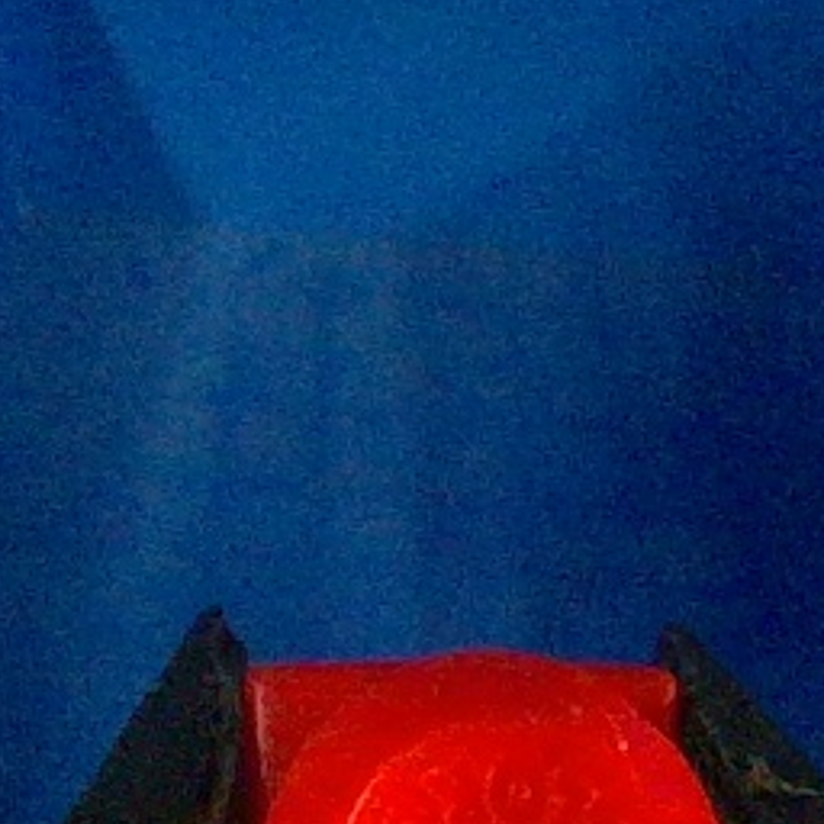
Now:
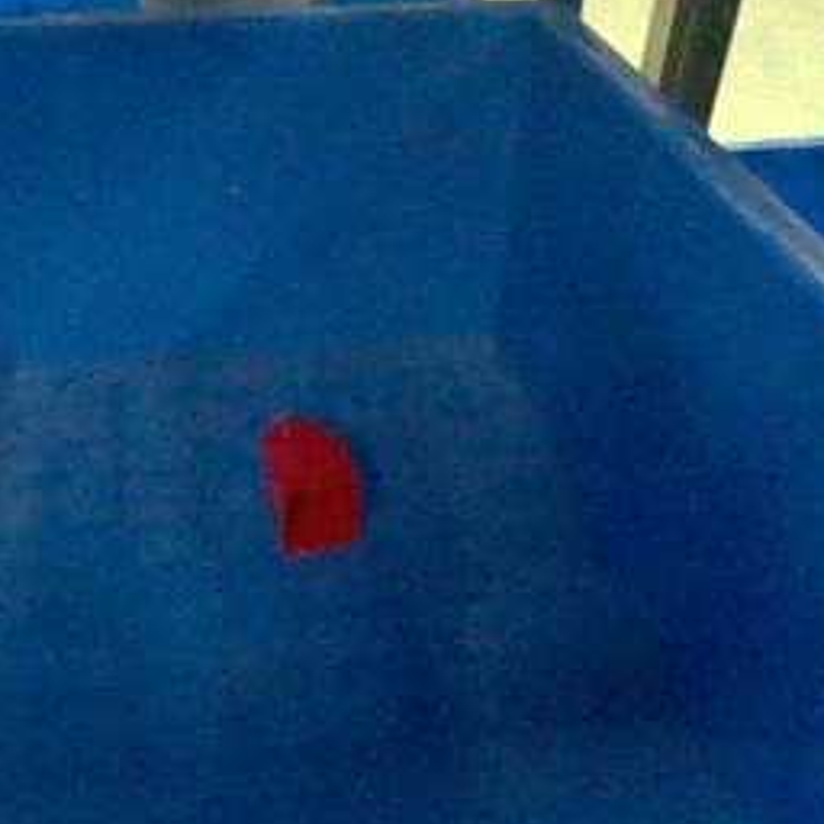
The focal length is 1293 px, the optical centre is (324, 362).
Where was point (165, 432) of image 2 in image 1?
[385, 347]
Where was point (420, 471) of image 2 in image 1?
[720, 467]
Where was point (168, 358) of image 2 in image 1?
[401, 240]
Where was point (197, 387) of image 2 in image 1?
[434, 288]
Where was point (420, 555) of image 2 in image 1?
[713, 602]
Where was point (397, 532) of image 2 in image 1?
[684, 559]
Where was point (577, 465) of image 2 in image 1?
out of view
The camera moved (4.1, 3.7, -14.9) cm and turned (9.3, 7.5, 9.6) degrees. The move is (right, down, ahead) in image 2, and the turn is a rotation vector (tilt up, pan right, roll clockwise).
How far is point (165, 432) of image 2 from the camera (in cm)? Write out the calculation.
Match in image 1: (385, 347)
Lens distortion: small
Without the rotation = (385, 347) rotated by (-9.3, -7.5, -9.6) degrees = (230, 562)
Disparity in y = 562 − 432 = 130 px
Pixels from centre = 562 − 362 = 200 px
Depth = (focal length × move down − pixels from centre × move ahead) ÷ disparity = (1293 × 3.7 − 200 × (-14.9)) ÷ 130 = (4784.1 − (-2980)) ÷ 130 = 7764.1 ÷ 130 = 59.7 cm
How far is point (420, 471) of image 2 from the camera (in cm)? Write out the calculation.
Match in image 1: (720, 467)
Lens distortion: small
Without the rotation = (720, 467) rotated by (-9.3, -7.5, -9.6) degrees = (577, 622)
Disparity in x = 577 − 420 = 157 px
Pixels from centre = 577 − 324 = 253 px
Depth = (focal length × move right − pixels from centre × move ahead) ÷ disparity = (1293 × 4.1 − 253 × (-14.9)) ÷ 157 = (5301.3 − (-3769.7)) ÷ 157 = 9071 ÷ 157 = 57.8 cm
